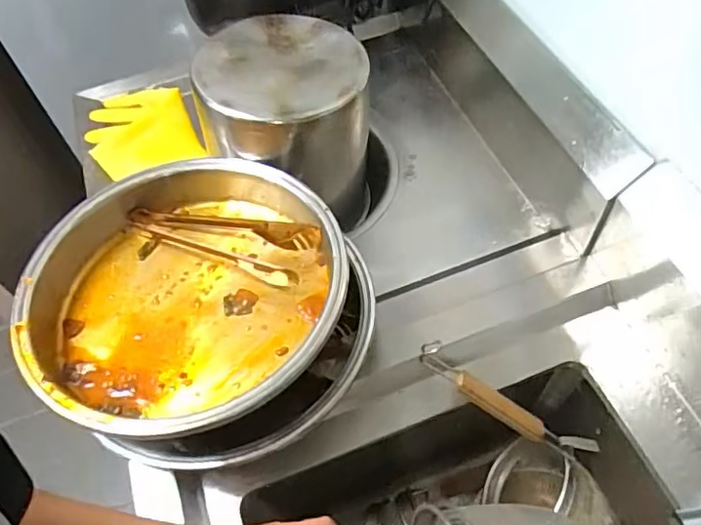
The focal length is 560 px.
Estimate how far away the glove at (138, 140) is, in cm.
80.6
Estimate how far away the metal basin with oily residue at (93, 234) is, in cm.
58.5
